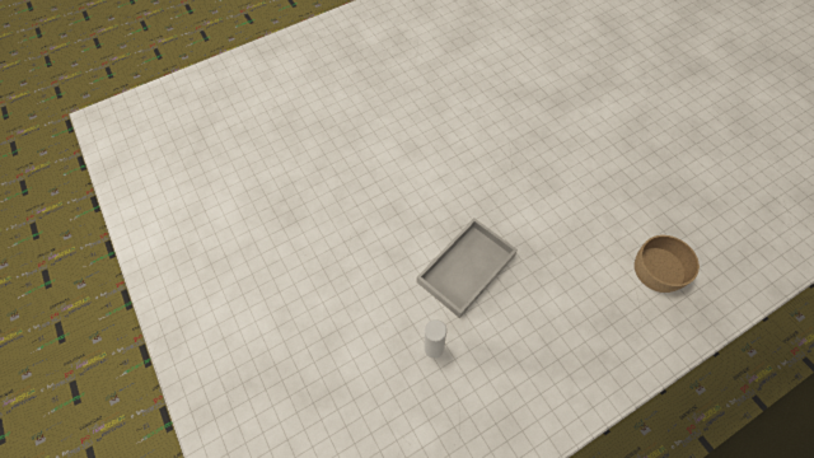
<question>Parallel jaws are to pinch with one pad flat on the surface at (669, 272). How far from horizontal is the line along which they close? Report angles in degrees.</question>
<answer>90</answer>
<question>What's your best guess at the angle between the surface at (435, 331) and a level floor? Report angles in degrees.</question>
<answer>1</answer>
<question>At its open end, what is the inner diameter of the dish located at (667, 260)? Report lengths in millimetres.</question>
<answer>65</answer>
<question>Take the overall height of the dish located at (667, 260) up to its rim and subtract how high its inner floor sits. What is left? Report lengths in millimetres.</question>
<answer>27</answer>
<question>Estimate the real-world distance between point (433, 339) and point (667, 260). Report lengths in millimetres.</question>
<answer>335</answer>
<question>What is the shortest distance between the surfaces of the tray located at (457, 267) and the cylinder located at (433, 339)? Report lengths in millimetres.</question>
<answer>37</answer>
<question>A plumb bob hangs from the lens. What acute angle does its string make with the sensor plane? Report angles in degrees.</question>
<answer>61</answer>
